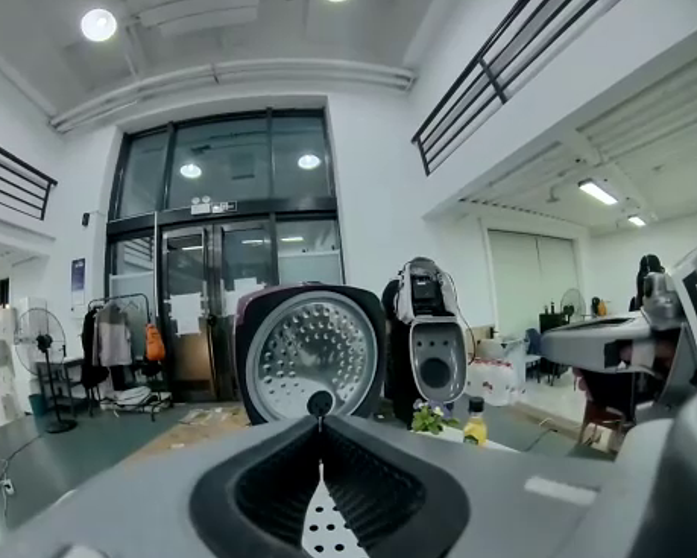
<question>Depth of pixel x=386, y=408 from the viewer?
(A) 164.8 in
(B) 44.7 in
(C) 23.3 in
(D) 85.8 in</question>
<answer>(D)</answer>
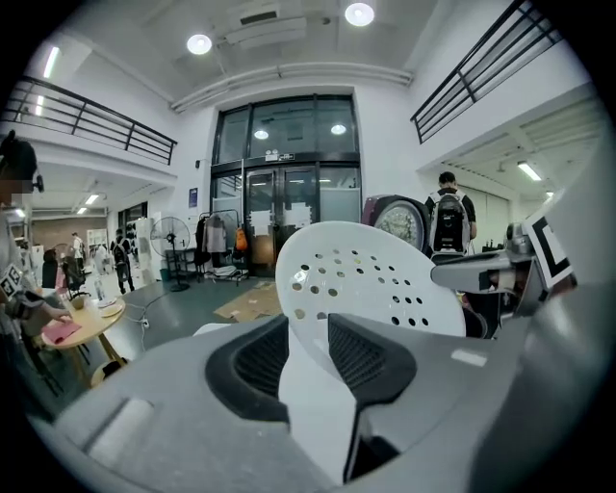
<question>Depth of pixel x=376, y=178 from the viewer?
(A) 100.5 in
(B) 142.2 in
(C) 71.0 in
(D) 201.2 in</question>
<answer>(A)</answer>
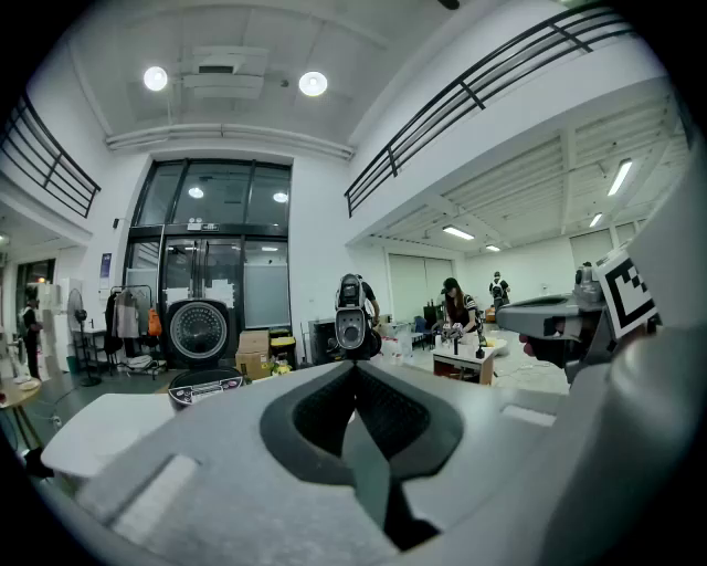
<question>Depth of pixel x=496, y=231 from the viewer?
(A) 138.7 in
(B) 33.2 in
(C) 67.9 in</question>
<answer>(A)</answer>
